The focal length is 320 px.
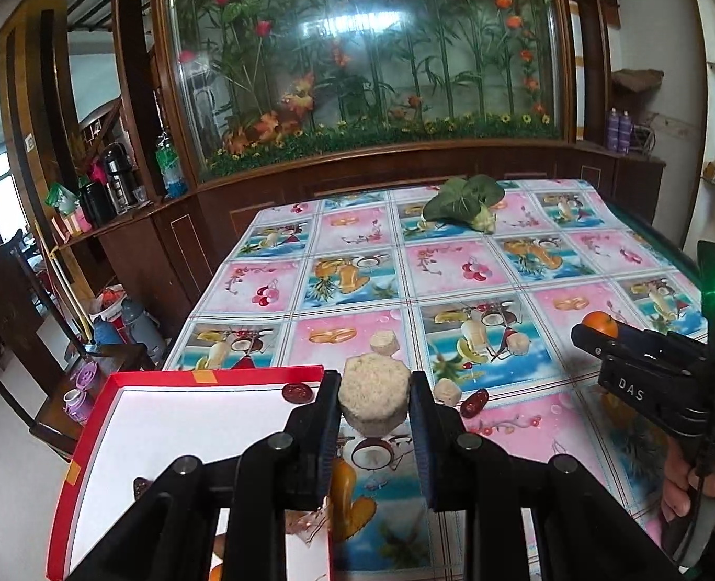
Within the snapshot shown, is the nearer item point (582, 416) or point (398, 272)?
point (582, 416)

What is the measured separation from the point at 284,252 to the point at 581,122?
166.4 centimetres

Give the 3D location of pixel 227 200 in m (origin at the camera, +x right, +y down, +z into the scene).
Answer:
(-0.598, -0.410, 1.353)

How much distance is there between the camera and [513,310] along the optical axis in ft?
1.110

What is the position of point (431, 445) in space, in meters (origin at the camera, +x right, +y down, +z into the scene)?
(0.019, 0.041, 0.076)

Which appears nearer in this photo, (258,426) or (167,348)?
(258,426)

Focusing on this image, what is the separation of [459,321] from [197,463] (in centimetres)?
31.5

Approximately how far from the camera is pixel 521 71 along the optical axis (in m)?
1.087

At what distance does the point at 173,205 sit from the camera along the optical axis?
1.276 m

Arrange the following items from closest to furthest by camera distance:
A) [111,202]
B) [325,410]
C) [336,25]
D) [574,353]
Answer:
1. [325,410]
2. [574,353]
3. [336,25]
4. [111,202]

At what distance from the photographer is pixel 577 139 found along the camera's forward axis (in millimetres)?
1245

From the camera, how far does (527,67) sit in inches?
42.15

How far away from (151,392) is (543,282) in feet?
1.622

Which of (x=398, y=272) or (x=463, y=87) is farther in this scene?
(x=463, y=87)

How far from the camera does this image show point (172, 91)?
3.468 feet

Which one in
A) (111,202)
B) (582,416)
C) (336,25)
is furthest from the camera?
(111,202)

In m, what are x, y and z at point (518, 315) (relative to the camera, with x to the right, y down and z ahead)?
(0.181, 0.027, 0.332)

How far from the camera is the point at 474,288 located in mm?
383

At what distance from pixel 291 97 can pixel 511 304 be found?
4.071 ft

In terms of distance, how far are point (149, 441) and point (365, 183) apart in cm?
124.8

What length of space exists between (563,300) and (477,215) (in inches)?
8.23

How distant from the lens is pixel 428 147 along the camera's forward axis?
3.992ft

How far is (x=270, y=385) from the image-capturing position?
0.290 meters
